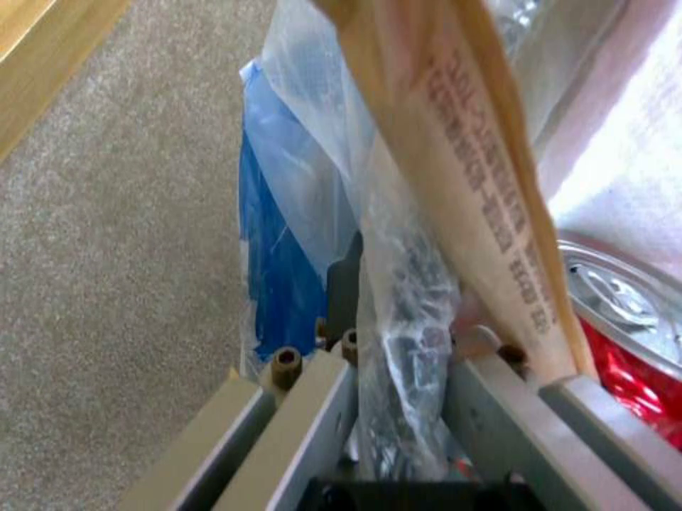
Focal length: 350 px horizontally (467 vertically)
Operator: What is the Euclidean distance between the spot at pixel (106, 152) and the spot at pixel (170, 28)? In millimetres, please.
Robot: 126
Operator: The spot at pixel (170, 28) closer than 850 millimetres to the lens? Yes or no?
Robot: Yes
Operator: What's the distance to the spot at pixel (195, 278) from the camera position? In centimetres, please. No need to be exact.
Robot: 38
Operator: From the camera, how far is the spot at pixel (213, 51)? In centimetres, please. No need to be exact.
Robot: 40
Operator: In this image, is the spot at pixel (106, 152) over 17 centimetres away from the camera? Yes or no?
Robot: Yes
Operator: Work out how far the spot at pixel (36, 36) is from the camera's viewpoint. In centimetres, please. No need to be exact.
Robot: 26
